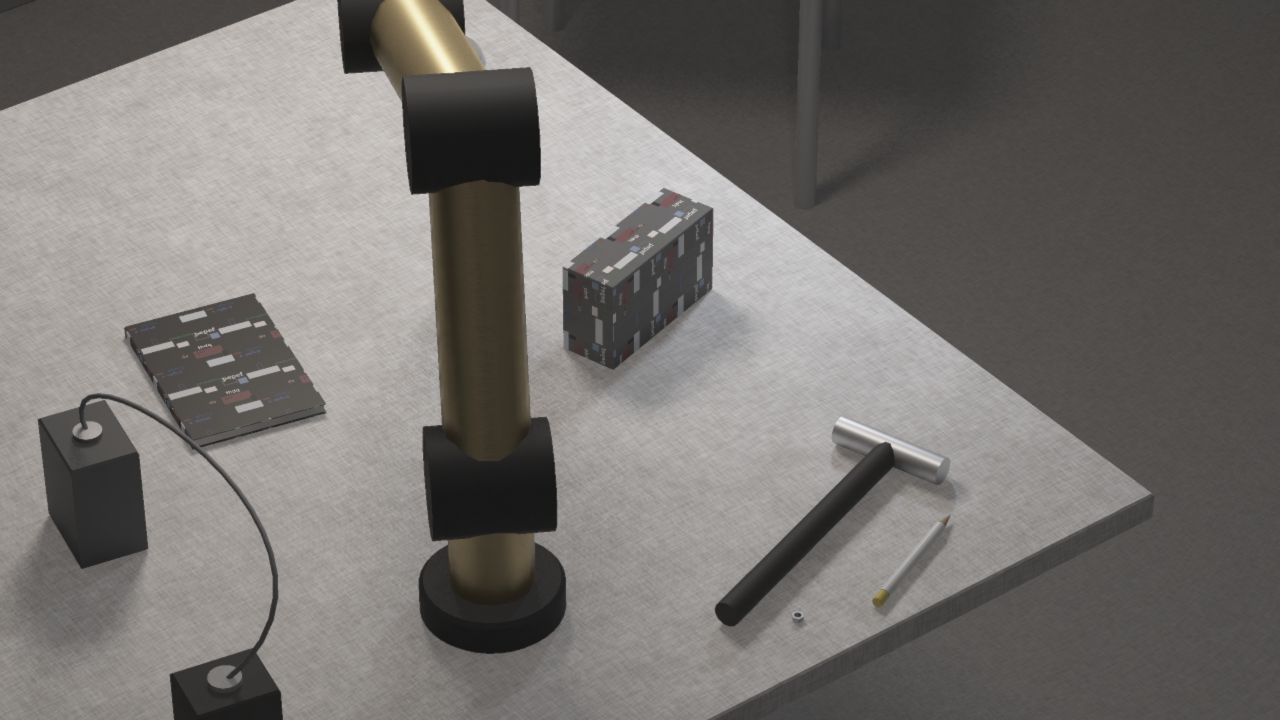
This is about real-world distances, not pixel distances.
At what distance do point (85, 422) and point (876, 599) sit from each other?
707 millimetres

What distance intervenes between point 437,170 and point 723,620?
495 mm

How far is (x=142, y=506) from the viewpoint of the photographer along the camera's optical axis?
3.42 metres

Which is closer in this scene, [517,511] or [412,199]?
[517,511]

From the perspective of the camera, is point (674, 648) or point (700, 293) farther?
point (700, 293)

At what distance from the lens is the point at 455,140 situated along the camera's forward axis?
3.14 metres

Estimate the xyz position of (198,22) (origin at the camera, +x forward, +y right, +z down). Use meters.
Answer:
(5.337, -0.606, -0.463)

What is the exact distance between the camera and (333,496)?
3.51m

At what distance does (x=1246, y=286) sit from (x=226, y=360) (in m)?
1.66

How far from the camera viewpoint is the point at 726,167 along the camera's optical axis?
199.05 inches

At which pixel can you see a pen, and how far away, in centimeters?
(910, 562), 341.9 centimeters

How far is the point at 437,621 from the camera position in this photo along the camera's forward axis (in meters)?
3.33

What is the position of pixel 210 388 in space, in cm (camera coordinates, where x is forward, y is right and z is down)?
(361.7, -40.0, 2.7)

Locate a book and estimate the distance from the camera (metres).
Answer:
[224,370], 3.639 metres

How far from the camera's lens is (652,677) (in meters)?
3.31

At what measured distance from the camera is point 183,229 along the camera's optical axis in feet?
12.60

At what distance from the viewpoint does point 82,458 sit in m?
3.37

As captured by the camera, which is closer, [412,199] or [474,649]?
[474,649]

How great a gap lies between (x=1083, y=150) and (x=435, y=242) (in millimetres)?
2036
